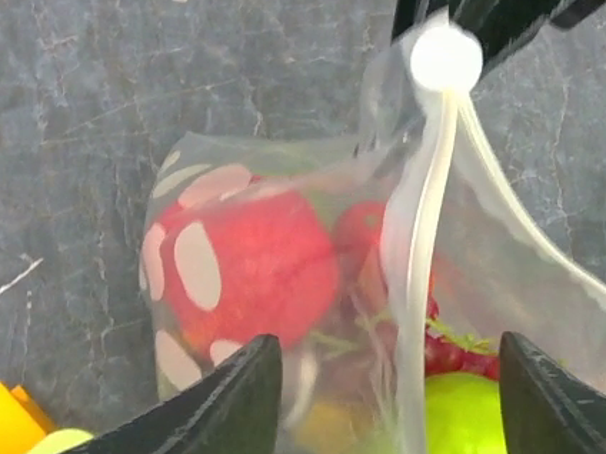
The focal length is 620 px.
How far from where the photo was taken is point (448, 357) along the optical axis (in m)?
0.232

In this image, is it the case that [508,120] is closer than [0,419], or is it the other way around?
[0,419]

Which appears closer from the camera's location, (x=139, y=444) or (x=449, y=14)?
(x=139, y=444)

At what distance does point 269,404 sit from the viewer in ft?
0.430

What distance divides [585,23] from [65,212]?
1.320 feet

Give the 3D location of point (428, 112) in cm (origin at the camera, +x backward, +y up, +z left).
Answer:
(-16.3, 3.0, -3.3)

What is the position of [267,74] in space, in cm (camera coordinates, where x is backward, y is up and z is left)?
(-43.6, 10.3, 2.2)

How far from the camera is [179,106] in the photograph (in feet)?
1.388

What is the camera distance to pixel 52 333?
371 millimetres

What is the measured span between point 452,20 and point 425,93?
2.0 centimetres

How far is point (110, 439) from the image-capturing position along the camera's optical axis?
90 millimetres

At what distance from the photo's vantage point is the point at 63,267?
384 millimetres

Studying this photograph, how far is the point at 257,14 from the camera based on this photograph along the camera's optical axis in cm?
45.1

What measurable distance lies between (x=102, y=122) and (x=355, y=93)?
0.540 feet

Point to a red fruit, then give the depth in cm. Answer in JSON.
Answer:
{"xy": [245, 267], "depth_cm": 20.5}

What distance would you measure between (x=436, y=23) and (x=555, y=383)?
101 mm

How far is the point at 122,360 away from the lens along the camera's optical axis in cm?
36.8
